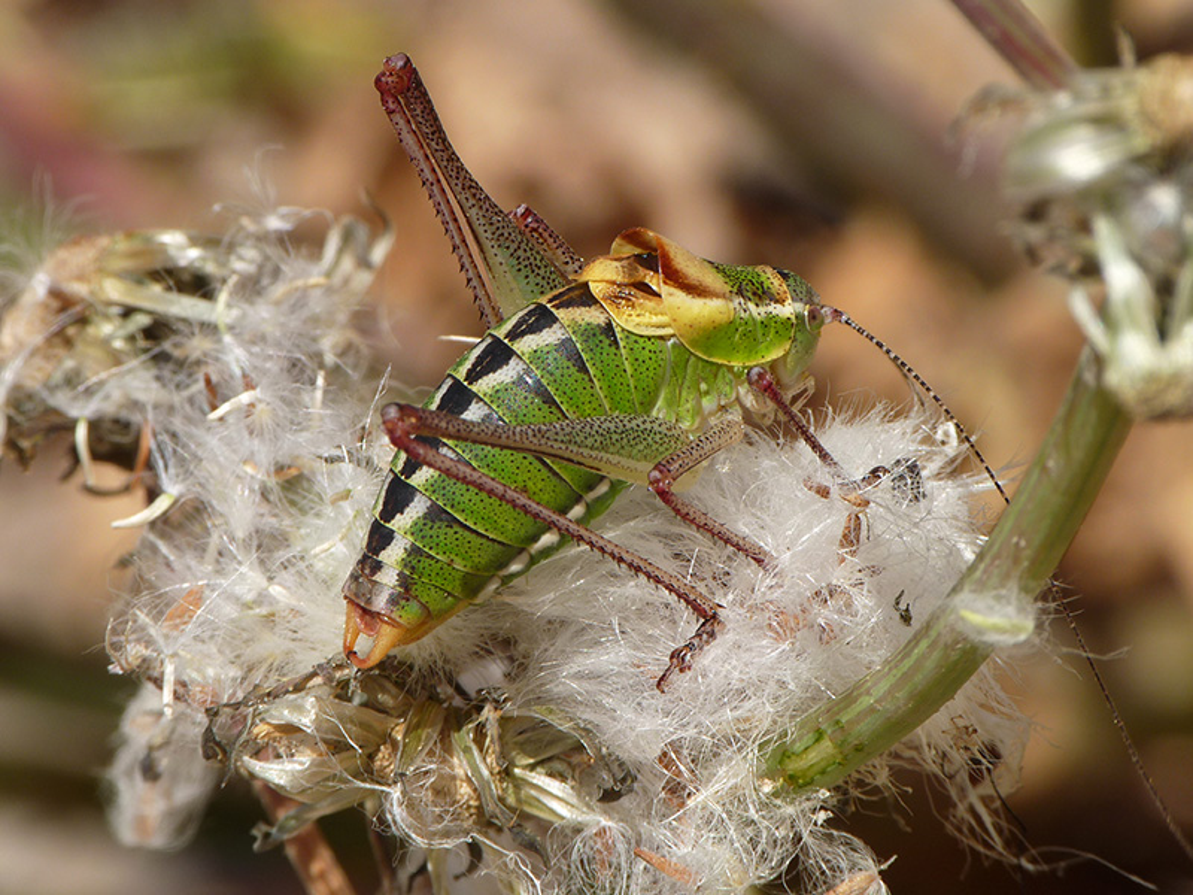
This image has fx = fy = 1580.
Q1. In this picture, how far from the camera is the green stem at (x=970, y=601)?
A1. 4.3cm

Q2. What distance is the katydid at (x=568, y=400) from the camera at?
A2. 5.6cm

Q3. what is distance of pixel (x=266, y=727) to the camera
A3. 5.1cm

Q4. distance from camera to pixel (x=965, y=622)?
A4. 4.3cm

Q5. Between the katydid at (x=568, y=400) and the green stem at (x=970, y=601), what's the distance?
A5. 1.8cm

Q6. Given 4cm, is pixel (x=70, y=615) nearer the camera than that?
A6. no

